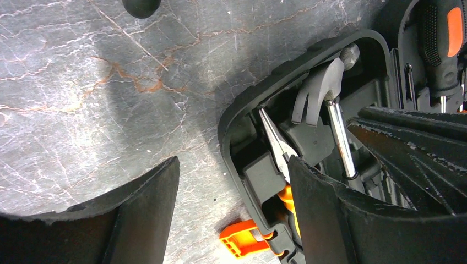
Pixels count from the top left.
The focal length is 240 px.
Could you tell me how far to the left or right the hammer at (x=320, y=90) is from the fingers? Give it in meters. Around 0.055 m to the right.
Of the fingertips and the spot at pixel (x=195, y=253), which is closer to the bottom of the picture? The spot at pixel (x=195, y=253) is closer to the bottom edge than the fingertips.
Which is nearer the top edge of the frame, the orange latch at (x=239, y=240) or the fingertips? The fingertips are nearer the top of the frame than the orange latch at (x=239, y=240).
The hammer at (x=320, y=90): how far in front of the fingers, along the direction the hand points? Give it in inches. 1.4 in ahead.
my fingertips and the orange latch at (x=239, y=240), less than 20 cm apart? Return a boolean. true
